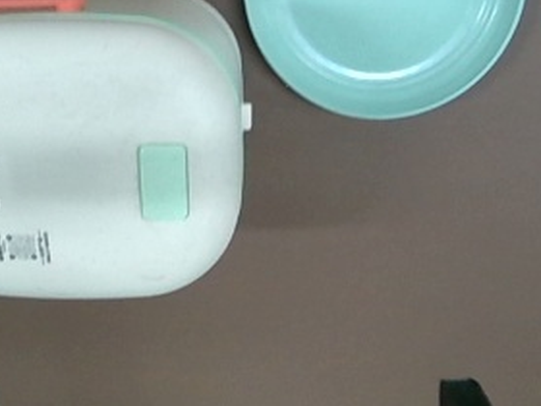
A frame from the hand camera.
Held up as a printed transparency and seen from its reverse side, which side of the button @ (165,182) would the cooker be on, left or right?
right

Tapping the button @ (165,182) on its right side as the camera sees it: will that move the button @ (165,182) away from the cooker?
no

